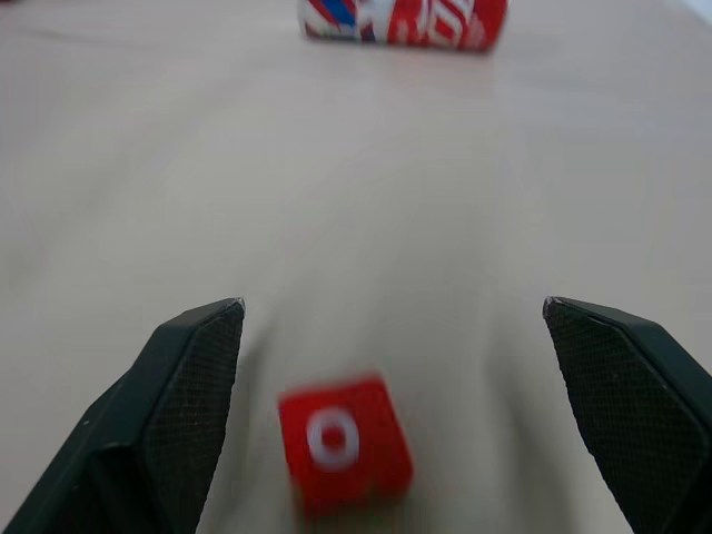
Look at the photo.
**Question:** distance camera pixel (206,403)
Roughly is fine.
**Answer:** It's 77 mm away.

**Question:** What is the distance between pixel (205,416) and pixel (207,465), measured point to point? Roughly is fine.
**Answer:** Approximately 9 mm.

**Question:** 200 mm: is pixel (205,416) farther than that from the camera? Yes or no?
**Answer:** No.

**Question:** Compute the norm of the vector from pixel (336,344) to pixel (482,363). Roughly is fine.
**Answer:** Estimated: 42 mm.

